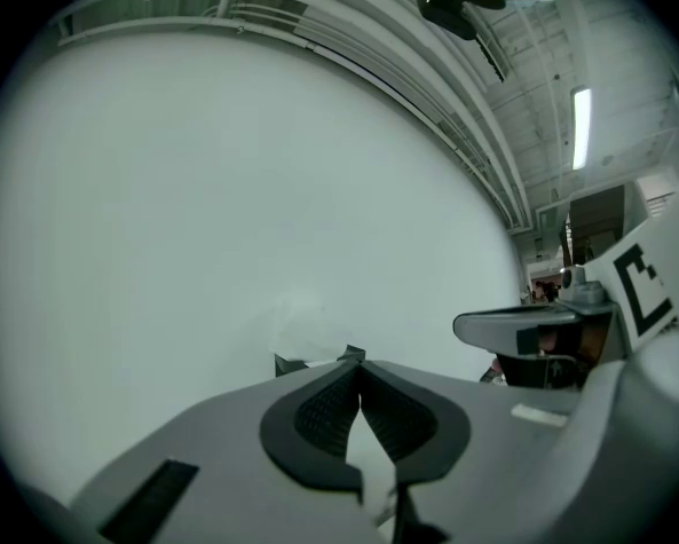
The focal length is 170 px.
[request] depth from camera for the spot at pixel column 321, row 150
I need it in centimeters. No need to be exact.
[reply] The spot at pixel column 321, row 150 sits about 51 cm away.
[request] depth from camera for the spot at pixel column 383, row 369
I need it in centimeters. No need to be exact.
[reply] The spot at pixel column 383, row 369 sits about 9 cm away.
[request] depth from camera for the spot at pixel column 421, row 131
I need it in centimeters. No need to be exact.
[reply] The spot at pixel column 421, row 131 sits about 105 cm away.
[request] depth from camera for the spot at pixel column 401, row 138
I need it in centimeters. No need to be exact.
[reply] The spot at pixel column 401, row 138 sits about 83 cm away.
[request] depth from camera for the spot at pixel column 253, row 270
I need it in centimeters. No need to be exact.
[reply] The spot at pixel column 253, row 270 sits about 35 cm away.
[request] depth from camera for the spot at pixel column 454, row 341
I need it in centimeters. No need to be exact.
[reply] The spot at pixel column 454, row 341 sits about 71 cm away.
